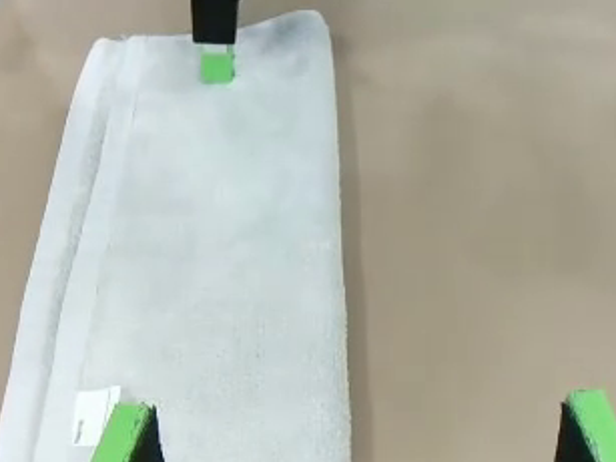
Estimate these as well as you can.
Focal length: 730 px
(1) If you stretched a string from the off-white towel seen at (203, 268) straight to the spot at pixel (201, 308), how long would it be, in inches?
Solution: 1.0 in
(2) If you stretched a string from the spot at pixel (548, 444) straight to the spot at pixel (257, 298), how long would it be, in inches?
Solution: 6.7 in
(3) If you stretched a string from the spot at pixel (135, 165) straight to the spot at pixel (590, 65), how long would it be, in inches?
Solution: 12.8 in
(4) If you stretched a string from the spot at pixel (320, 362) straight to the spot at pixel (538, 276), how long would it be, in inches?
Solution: 5.2 in
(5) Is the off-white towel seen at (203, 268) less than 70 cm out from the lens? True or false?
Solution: true
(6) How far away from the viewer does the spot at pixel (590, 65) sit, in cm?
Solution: 49.3 cm
